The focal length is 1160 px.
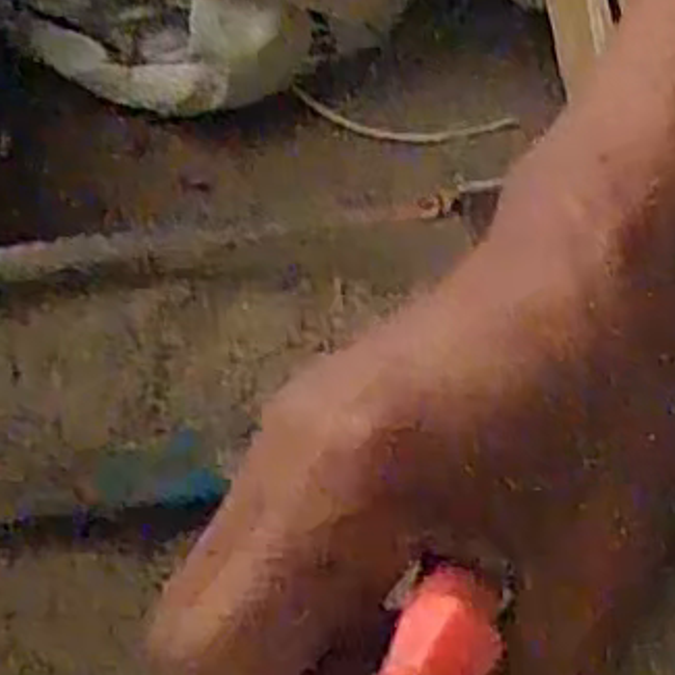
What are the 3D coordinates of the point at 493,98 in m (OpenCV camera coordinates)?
(0.094, -0.144, 0.688)

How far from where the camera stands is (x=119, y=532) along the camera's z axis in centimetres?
40.2

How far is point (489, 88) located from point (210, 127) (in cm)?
16.7

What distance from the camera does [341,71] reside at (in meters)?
0.662

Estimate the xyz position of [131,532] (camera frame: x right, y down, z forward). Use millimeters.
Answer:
(-68, 64, 403)

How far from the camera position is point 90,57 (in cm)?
68.3

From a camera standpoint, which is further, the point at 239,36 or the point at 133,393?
the point at 239,36

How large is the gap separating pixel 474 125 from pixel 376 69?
0.244 feet

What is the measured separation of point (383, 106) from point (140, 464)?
13.25 inches

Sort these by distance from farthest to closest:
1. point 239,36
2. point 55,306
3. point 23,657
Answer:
1. point 239,36
2. point 55,306
3. point 23,657

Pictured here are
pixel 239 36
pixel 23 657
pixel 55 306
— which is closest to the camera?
pixel 23 657

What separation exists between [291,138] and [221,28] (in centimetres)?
8.4

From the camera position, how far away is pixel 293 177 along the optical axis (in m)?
0.706

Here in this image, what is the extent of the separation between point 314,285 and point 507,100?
0.994 feet

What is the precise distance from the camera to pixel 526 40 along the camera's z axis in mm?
663

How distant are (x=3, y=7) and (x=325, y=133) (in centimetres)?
19.7

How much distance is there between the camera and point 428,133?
696 millimetres

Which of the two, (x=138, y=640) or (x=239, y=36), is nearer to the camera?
(x=138, y=640)

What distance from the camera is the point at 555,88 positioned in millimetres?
679

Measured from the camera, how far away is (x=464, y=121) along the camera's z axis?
0.694 meters

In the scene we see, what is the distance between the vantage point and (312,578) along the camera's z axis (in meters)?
0.225

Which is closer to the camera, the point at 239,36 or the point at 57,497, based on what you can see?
the point at 57,497

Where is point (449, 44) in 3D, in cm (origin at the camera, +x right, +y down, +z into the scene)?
(6.5, -16.9, 65.6)
